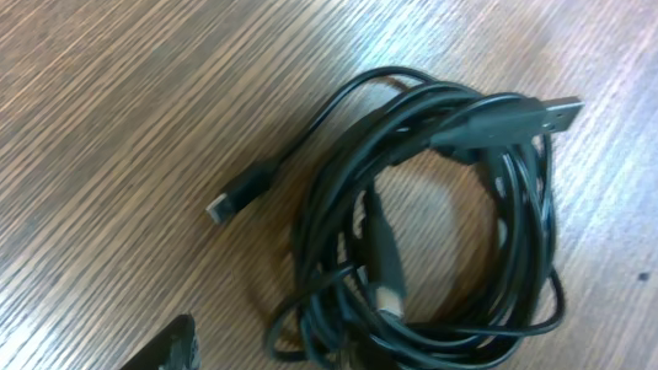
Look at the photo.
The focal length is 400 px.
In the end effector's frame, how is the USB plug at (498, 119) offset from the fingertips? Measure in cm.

The gripper should go 7.2 centimeters to the right, 3.9 centimeters up and 5.2 centimeters forward.

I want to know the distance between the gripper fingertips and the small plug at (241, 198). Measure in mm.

50 millimeters.

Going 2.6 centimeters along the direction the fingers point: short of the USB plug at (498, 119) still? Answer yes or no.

Yes

